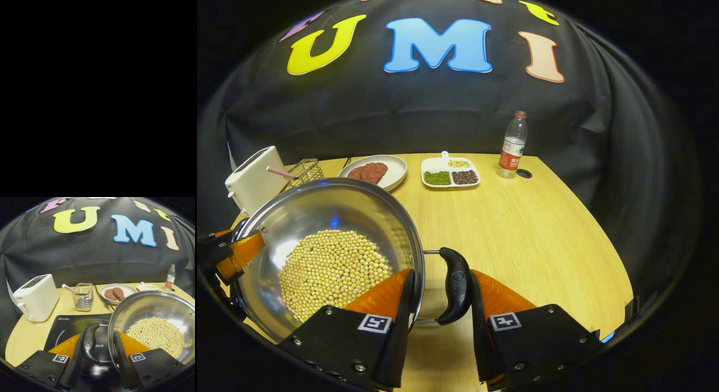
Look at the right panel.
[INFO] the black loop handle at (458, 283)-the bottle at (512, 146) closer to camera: The black loop handle
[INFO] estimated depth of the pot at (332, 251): 17.9 cm
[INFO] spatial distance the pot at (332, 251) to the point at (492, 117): 61.7 cm
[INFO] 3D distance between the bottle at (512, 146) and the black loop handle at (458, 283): 43.4 cm
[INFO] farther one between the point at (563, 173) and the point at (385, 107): The point at (563, 173)
